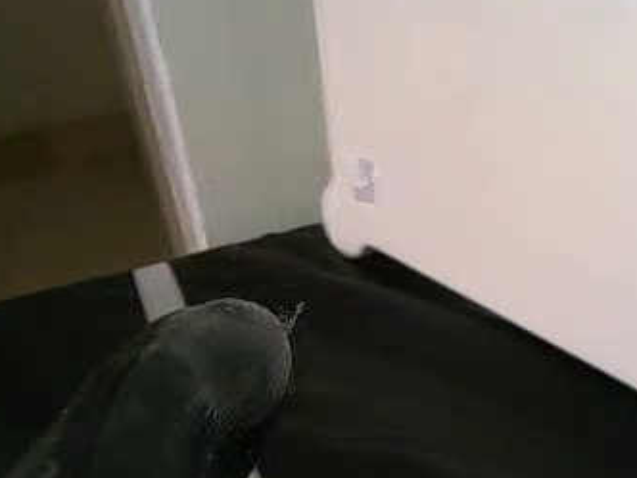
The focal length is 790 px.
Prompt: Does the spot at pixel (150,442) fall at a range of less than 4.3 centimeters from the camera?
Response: Nope.

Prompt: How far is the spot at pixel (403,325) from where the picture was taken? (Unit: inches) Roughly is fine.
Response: Approx. 18 inches.

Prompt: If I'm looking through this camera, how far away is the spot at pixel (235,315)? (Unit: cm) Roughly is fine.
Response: Approx. 9 centimeters.

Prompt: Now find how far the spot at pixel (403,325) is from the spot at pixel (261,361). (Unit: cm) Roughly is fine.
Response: Approx. 36 centimeters.

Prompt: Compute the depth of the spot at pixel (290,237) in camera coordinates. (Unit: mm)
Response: Approx. 586 millimeters.

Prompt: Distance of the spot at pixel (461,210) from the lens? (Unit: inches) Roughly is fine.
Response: Approx. 16 inches.

